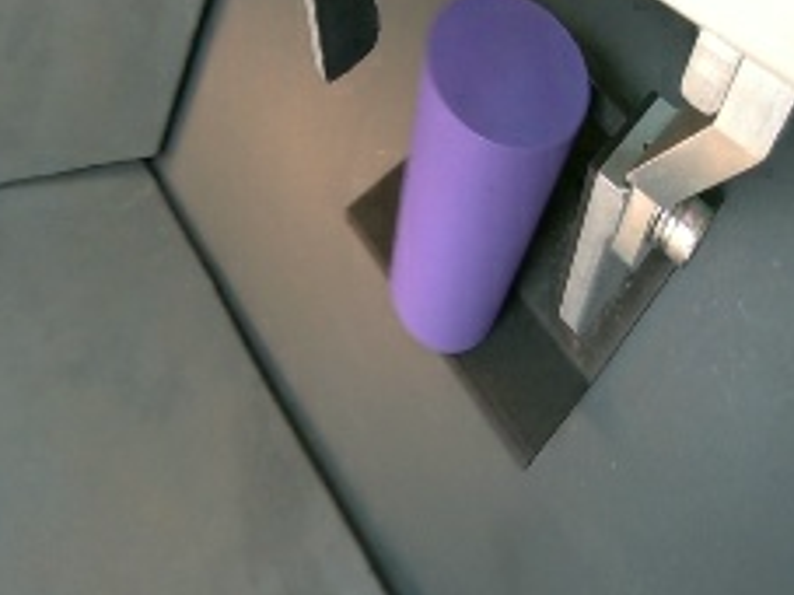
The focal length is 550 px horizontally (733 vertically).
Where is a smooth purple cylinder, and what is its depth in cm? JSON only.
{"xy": [505, 89], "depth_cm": 15.6}
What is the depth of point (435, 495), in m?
0.289
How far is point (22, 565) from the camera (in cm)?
30.6
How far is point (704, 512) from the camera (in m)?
0.219
